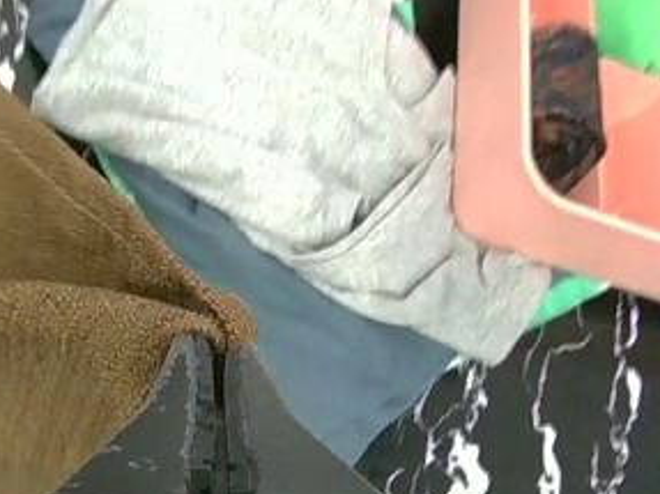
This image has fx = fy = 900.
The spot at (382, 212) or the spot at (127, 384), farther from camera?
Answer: It's the spot at (382, 212).
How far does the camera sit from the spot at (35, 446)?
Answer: Close to 16.9 cm.
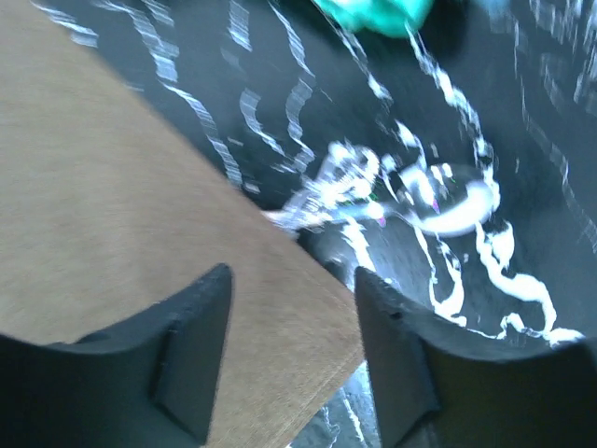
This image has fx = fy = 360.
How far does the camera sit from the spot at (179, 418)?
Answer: Close to 8.1 cm.
